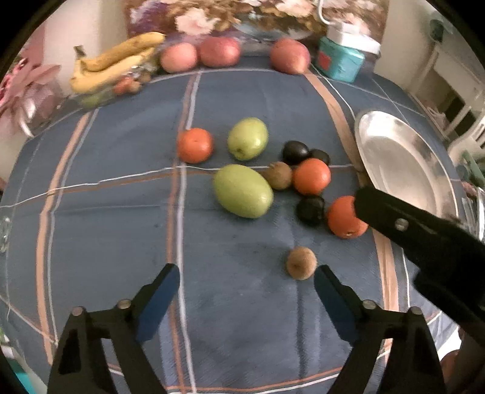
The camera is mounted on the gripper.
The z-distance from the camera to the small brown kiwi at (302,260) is 14cm.
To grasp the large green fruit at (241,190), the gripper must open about 5cm.
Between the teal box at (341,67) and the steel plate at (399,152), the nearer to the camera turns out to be the steel plate.
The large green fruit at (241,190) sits 14cm from the camera.
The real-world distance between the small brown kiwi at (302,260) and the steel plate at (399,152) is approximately 26cm.
